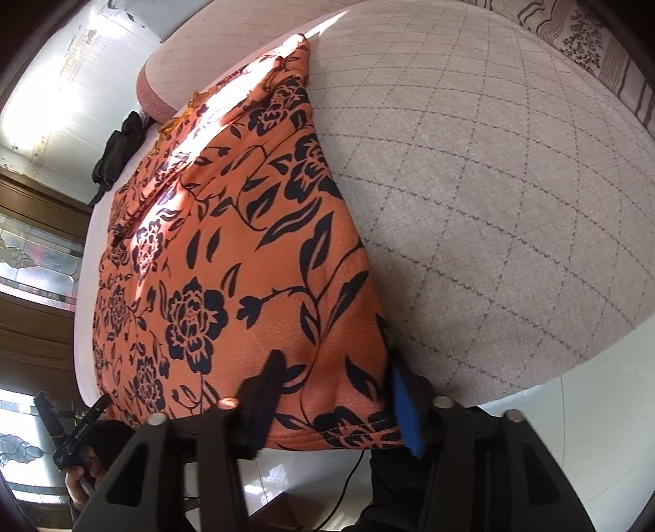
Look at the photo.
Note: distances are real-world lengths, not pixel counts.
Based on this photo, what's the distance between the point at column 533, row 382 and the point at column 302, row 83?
312 millimeters
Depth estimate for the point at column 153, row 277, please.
219 millimeters
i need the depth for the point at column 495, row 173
110 millimeters
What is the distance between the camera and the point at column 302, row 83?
195 millimeters
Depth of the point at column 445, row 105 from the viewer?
131 millimeters
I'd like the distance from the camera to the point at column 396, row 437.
100 millimeters
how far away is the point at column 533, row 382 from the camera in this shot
92 millimeters
